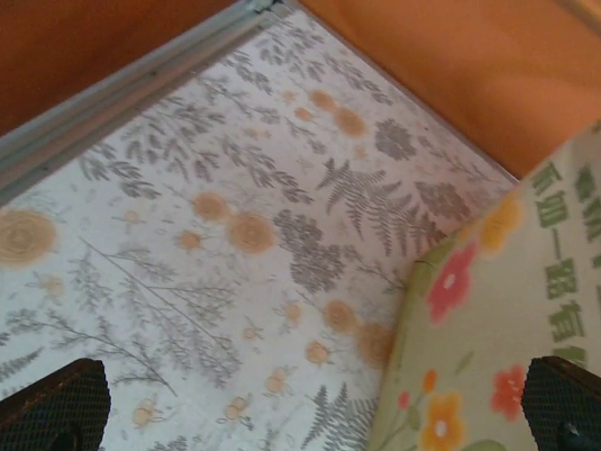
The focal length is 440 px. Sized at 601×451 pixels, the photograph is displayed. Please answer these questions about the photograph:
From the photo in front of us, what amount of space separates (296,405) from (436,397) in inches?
4.29

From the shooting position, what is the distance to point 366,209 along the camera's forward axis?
44.9cm

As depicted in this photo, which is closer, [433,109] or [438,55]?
[438,55]

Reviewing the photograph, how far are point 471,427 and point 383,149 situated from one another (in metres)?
0.332

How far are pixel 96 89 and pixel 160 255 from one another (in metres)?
0.178

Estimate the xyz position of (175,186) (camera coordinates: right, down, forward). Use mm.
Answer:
(-107, -34, 380)

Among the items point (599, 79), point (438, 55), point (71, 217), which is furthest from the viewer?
point (438, 55)

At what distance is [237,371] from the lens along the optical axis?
1.072 feet

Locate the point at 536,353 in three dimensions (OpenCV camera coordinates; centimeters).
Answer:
(11.9, 6.4, 21.6)

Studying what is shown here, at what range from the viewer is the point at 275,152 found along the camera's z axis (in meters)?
0.439

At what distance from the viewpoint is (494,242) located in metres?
0.286

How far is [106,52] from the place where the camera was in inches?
16.27

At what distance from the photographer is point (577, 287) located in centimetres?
21.0

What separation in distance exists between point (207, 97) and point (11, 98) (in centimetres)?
16.5

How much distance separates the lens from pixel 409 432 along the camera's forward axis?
0.287m

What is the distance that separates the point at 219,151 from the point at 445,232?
25.5 cm

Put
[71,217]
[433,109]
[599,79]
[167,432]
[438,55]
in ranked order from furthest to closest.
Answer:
[433,109]
[438,55]
[599,79]
[71,217]
[167,432]

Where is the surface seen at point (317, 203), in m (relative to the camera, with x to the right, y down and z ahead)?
(0.017, -0.022, 0.429)

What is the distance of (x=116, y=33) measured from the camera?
0.408 metres

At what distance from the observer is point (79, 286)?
0.314 m

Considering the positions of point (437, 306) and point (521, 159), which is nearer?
point (437, 306)

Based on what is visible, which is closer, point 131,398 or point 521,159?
point 131,398

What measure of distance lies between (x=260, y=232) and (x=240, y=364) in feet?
0.380
